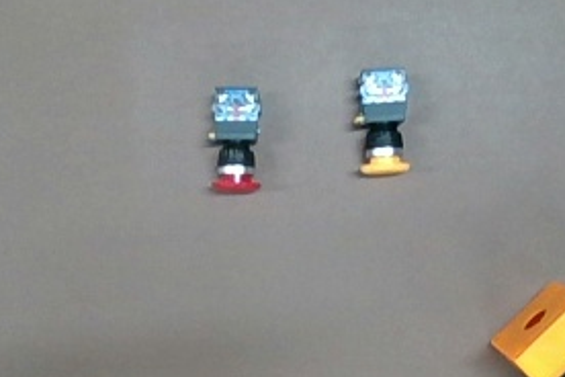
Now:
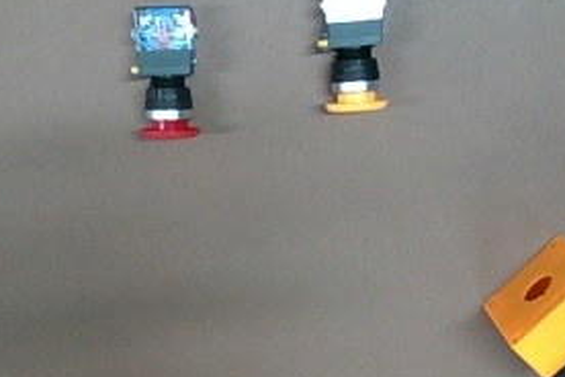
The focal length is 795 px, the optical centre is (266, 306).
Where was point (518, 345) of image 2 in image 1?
[518, 360]
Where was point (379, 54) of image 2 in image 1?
[403, 130]
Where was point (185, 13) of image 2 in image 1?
[253, 94]
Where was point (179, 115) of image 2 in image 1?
[244, 171]
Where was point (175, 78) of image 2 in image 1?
[243, 143]
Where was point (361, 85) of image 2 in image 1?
[389, 150]
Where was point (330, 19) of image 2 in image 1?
[365, 100]
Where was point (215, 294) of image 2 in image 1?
[264, 325]
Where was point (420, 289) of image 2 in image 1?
[437, 327]
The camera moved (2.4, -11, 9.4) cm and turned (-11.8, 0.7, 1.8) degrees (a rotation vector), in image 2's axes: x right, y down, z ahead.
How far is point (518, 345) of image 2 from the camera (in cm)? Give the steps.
In image 1: (518, 360)
Lens distortion: small
Without the rotation = (518, 360) rotated by (11.8, -0.7, -1.8) degrees = (508, 188)
Shift in y = 188 − 345 = -157 px
Pixels from centre = 188 − 306 = -118 px
Depth = (focal length × move down − pixels from centre × move ahead) ÷ shift = (795 × (-11) − (-118) × 9.4) ÷ (-157) = (-8745 − (-1109.2)) ÷ (-157) = -7635.8 ÷ (-157) = 48.6 cm
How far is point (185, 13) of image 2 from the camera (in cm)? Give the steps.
In image 1: (253, 94)
Lens distortion: small
Without the rotation = (253, 94) rotated by (11.8, -0.7, -1.8) degrees = (232, -94)
Shift in y = -94 − 13 = -107 px
Pixels from centre = -94 − 306 = -400 px
Depth = (focal length × move down − pixels from centre × move ahead) ÷ shift = (795 × (-11) − (-400) × 9.4) ÷ (-107) = (-8745 − (-3760)) ÷ (-107) = -4985 ÷ (-107) = 46.6 cm
